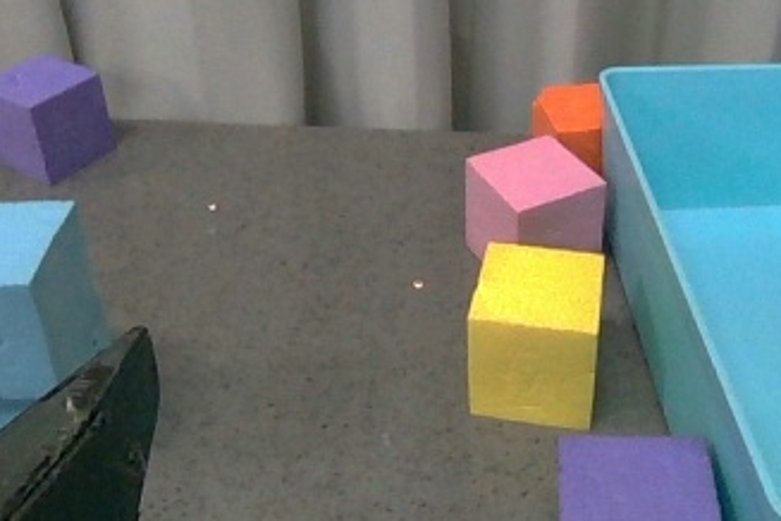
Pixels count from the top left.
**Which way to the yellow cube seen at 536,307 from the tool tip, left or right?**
right

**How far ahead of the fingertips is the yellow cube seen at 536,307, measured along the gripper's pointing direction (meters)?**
0.267

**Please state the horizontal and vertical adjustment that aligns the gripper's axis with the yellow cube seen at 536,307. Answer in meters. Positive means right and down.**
0.031, 0.217

